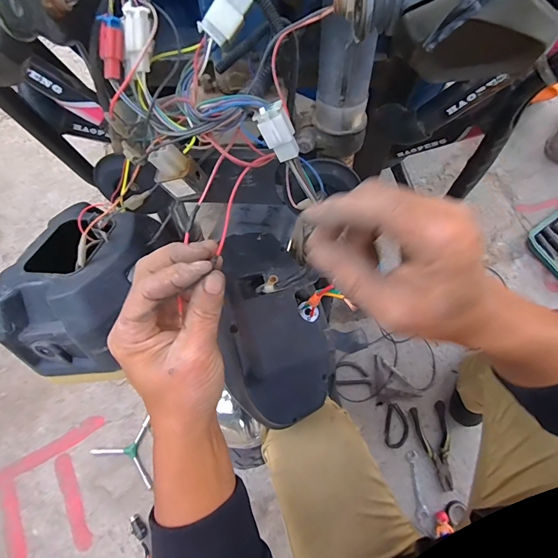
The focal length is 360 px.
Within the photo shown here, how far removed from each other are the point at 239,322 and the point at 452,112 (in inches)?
14.68

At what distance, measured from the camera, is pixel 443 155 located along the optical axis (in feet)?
3.422

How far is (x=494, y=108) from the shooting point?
526 mm

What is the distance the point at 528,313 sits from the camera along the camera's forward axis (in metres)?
0.251

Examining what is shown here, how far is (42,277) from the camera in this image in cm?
34.7

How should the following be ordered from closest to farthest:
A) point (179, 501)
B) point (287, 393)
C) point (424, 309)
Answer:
point (424, 309) < point (179, 501) < point (287, 393)

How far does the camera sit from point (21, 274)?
1.164 ft

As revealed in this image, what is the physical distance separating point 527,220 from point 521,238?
0.221ft

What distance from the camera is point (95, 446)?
882mm

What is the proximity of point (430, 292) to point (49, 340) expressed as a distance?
1.141 feet

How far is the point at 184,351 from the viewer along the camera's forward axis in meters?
0.246

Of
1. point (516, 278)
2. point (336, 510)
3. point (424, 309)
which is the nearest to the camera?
point (424, 309)

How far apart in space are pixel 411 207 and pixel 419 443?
82.6 cm

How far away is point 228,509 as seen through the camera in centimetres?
29.3

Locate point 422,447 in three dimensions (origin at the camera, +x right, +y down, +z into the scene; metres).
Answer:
(0.335, 0.395, 0.851)

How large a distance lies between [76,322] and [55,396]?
68.7cm

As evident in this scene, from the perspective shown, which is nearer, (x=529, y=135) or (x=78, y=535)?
(x=78, y=535)

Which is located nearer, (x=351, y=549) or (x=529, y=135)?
(x=351, y=549)

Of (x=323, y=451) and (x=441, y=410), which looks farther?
(x=441, y=410)

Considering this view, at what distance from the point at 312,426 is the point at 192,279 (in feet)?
0.847

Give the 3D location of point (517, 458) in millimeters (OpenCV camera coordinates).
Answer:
(329, 247, 500)

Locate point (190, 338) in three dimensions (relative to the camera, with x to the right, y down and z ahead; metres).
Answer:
(-0.060, 0.041, 0.248)

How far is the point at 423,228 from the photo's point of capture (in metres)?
0.191
